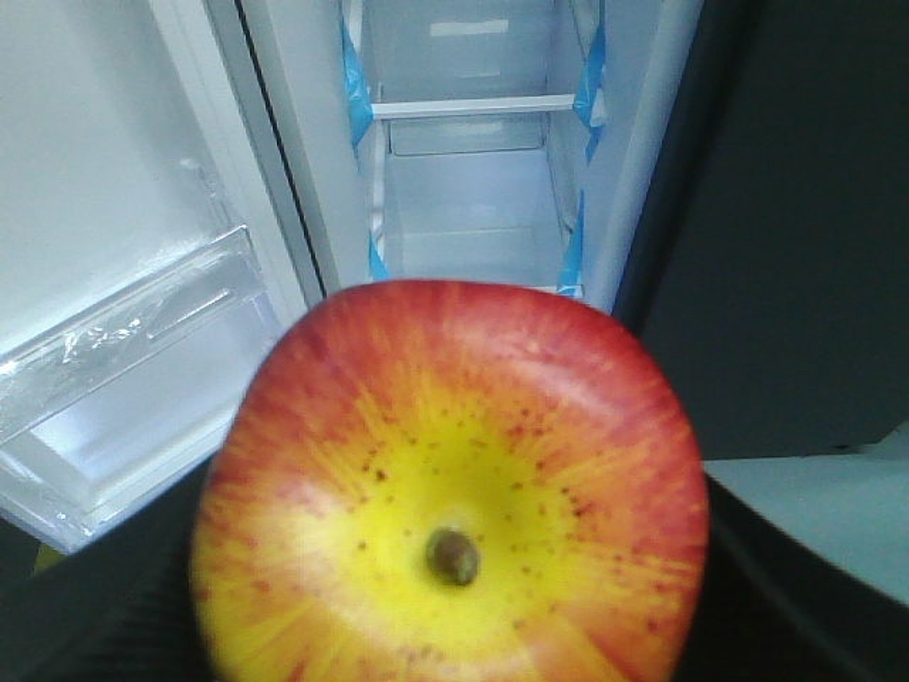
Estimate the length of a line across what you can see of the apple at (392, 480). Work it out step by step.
Real span ≈ 6.2 cm
Edges: (208, 480), (703, 480)
Apparent span = 703 - 208 = 495 px
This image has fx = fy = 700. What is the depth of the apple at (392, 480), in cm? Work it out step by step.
Depth = focal length * real span / apparent span = 700 * 6.2 / 495 = 8.8 cm
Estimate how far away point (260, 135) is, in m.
0.584
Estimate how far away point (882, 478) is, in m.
1.184
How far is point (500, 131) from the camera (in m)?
1.211
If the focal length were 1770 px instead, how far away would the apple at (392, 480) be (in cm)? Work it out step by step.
Depth = focal length * real span / apparent span = 1770 * 6.2 / 495 = 22.2 cm
